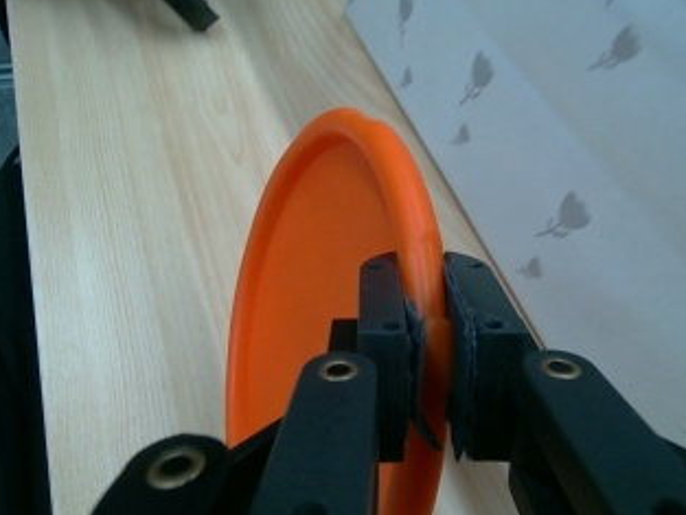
Input: Depth comparison between the spot at pixel <31, 180> and the spot at pixel <564, 417>: which is farther?
Output: It would be the spot at pixel <31, 180>.
Input: Depth comparison between the spot at pixel <421, 356> and the spot at pixel <671, 104>: which is farther?
Output: It would be the spot at pixel <671, 104>.
Input: Depth comparison between the spot at pixel <196, 167> and the spot at pixel <108, 25>: which is farther?
Output: It would be the spot at pixel <108, 25>.
Input: Less than 90 millimeters between the lens and the spot at pixel <323, 397>? Reply YES or NO.
Output: YES.
